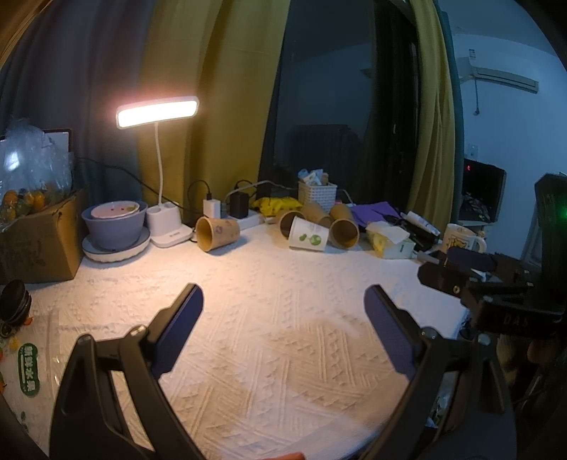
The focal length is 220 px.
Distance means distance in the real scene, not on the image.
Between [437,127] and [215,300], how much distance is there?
1310 millimetres

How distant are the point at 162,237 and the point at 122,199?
0.497ft

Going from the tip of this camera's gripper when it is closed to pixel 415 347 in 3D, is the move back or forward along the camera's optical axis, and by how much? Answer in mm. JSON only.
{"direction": "back", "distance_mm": 69}

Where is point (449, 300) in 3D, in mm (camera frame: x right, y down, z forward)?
(329, 142, 315)

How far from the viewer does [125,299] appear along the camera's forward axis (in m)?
0.257

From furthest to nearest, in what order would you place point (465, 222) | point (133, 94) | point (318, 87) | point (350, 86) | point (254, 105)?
point (465, 222)
point (350, 86)
point (318, 87)
point (254, 105)
point (133, 94)

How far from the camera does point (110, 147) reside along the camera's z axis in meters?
0.365

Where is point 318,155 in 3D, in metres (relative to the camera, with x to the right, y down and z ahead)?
(0.150, -0.305, 0.861)

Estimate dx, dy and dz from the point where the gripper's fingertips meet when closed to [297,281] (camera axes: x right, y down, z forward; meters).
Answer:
(0.026, 0.058, 0.245)

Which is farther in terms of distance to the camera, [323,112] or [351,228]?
[323,112]

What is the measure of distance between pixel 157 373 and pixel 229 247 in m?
0.425

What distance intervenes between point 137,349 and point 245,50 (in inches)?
24.24

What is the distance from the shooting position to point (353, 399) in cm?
16.4

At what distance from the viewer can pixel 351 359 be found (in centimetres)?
21.8

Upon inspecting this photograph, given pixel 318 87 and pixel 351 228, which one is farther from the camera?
pixel 318 87

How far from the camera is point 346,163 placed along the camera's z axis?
3.407 feet

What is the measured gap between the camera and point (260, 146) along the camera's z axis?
0.589 m

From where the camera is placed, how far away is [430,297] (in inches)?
12.97

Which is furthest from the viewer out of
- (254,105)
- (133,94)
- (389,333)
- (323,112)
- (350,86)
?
(350,86)

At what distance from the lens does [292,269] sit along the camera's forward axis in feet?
1.358

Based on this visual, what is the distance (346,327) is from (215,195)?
46.0 centimetres

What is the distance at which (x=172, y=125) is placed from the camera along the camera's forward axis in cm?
40.6

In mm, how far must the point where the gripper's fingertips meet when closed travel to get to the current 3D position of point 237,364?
146

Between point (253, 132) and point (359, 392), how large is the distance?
0.604m

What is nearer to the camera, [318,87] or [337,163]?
[318,87]

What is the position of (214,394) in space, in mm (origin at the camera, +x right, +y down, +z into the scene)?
(-67, 165, 162)

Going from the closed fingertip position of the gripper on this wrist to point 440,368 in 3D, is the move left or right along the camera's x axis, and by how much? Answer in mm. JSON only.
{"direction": "right", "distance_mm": 54}
